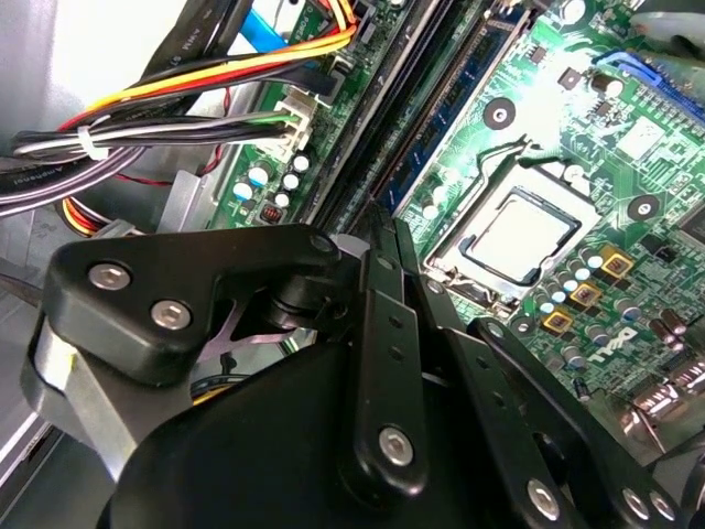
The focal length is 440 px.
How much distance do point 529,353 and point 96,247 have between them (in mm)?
108

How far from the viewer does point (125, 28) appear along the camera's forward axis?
17.2cm

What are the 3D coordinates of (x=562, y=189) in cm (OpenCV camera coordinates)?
(8.4, -2.9, 17.3)

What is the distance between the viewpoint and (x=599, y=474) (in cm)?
8.4

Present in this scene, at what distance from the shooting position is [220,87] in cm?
11.7

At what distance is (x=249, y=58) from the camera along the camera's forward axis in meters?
0.11

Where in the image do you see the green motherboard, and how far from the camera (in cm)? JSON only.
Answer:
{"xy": [539, 99], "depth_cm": 16.0}

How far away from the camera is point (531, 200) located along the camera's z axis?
0.577ft

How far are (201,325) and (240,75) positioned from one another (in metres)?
0.07

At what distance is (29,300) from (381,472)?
13.4 centimetres

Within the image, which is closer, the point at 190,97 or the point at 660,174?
the point at 190,97

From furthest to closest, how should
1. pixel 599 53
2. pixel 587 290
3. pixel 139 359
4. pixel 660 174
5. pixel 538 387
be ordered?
pixel 587 290
pixel 660 174
pixel 599 53
pixel 538 387
pixel 139 359

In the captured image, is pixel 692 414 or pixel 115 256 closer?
pixel 115 256

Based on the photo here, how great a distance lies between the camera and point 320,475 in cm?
6.4

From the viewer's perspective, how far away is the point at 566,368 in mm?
229

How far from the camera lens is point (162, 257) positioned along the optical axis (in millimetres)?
86

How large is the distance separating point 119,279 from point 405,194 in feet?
0.41

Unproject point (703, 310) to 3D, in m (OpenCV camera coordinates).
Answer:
(0.167, 0.023, 0.205)
